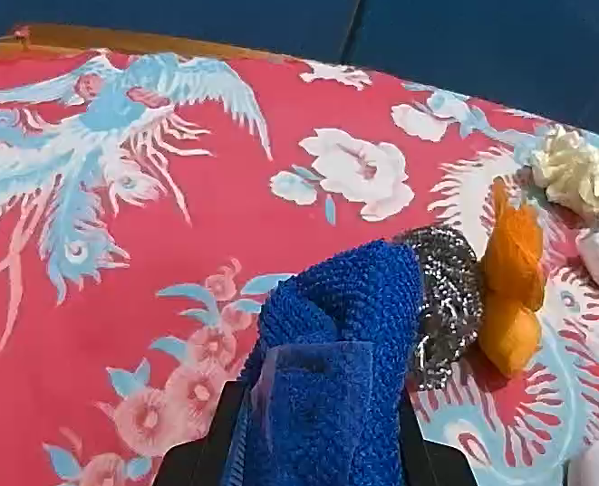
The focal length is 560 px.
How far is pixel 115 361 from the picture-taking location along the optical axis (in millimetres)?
182

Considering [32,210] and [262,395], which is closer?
[262,395]

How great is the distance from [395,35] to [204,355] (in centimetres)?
51.9

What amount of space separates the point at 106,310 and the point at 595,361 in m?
0.21

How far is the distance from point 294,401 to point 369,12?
1.827 ft

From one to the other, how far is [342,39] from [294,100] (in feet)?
0.98

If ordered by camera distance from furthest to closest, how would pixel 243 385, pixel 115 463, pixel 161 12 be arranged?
pixel 161 12 > pixel 115 463 > pixel 243 385

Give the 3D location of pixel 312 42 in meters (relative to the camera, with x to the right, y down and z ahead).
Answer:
(0.013, -0.216, 0.578)

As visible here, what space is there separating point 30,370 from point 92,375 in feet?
0.07

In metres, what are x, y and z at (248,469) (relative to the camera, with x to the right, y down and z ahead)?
(-0.009, 0.041, 0.095)

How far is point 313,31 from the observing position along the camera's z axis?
566 millimetres

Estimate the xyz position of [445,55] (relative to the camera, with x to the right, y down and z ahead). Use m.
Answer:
(0.179, -0.234, 0.652)

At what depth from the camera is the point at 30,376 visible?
169 millimetres

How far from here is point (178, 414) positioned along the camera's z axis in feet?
0.57

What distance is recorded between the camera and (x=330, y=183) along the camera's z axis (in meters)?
0.28

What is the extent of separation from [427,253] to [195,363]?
9.0cm

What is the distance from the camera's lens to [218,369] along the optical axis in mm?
189

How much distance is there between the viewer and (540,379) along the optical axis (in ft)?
0.70

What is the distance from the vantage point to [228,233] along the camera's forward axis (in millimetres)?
238

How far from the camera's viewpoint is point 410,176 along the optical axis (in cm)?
29.7

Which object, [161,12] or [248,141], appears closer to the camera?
[248,141]

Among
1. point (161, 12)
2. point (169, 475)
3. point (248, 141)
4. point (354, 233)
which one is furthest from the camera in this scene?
point (161, 12)
